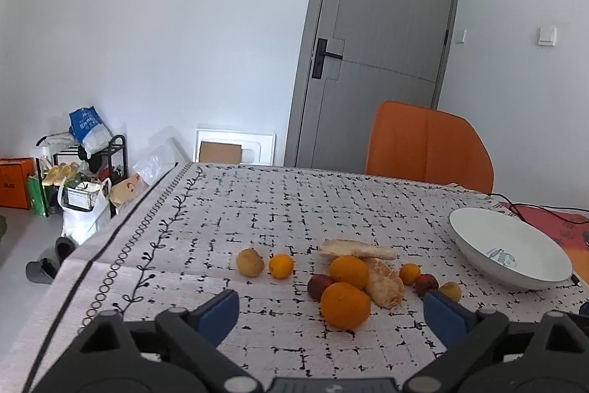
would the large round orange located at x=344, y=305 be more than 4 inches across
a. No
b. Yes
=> a
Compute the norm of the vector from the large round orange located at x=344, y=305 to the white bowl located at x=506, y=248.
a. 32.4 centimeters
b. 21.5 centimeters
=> a
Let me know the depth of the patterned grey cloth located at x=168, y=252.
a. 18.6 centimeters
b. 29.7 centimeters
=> b
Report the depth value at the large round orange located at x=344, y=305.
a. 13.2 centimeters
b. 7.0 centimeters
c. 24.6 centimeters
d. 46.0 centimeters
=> c
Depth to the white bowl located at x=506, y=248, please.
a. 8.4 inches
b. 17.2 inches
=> b
